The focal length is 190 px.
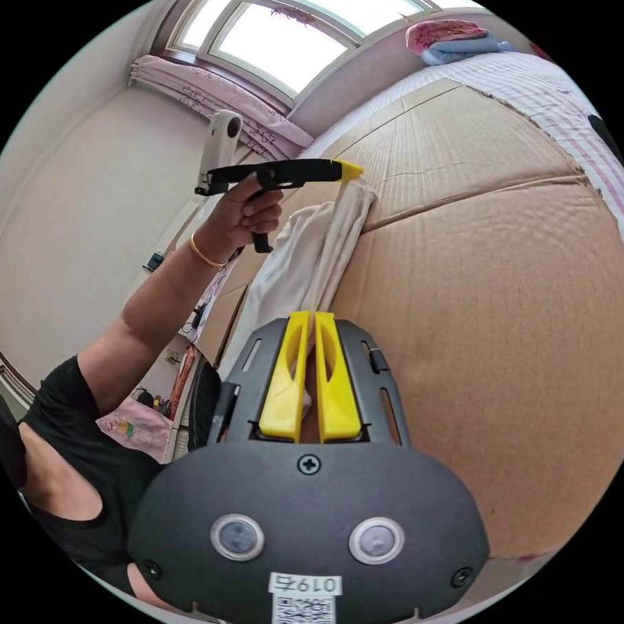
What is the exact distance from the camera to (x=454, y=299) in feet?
0.710

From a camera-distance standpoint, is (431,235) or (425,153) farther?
(425,153)

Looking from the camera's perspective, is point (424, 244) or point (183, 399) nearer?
point (424, 244)

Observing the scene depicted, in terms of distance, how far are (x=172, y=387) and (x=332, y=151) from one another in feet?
12.041

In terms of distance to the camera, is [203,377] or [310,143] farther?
[310,143]

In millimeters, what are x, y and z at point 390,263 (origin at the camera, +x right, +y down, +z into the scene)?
(140, -88, 328)

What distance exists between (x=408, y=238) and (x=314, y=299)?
0.723 feet

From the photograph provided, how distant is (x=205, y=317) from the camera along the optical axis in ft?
6.369

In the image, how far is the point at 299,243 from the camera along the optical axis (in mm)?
527

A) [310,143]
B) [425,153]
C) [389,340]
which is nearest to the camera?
[389,340]

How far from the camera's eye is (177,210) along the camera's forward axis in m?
2.558

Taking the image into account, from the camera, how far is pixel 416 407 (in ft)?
0.663

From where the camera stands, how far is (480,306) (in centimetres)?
18.5

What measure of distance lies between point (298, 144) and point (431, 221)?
4.085 metres

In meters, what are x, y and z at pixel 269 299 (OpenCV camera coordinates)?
(-0.129, -0.038, 0.590)

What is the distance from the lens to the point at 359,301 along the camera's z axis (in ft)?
1.148

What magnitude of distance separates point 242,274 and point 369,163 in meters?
1.037

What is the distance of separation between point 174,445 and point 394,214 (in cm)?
297.2

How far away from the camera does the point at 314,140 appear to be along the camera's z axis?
2.815 metres

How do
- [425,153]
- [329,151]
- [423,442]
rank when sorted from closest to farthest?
[423,442]
[425,153]
[329,151]

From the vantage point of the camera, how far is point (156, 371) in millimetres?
2445

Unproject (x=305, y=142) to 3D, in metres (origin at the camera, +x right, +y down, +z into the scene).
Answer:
(-0.113, -3.192, 2.867)

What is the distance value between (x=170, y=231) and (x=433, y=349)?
3591mm
